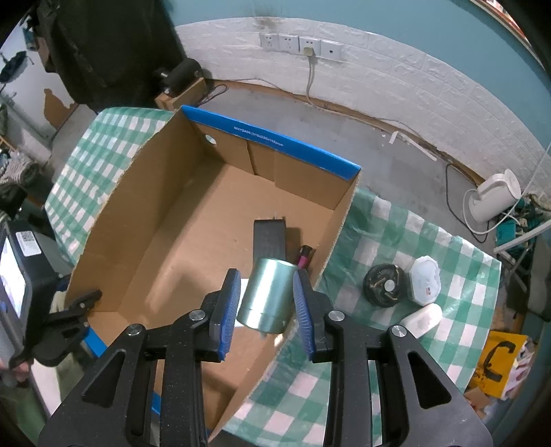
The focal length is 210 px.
Operator: Need the closer of the spot at pixel 357,126 and the spot at pixel 157,323 to the camera.
1. the spot at pixel 357,126 2. the spot at pixel 157,323
Robot: 2. the spot at pixel 157,323
Operator: How far does the spot at pixel 214,377 lie from the point of view of this shot?
1. 12.6cm 2. 22.6cm
Robot: 2. 22.6cm
Operator: What distance is the spot at pixel 132,284 from the camera at?
1. 55.4cm 2. 27.1cm
Robot: 2. 27.1cm
Operator: the camera and the spot at pixel 225,97 less than 200cm apart?
1. Yes 2. No
Robot: 1. Yes
Operator: depth from camera for the spot at pixel 123,276
1. 53.8cm 2. 25.5cm 3. 17.6cm 4. 37.1cm
Robot: 2. 25.5cm
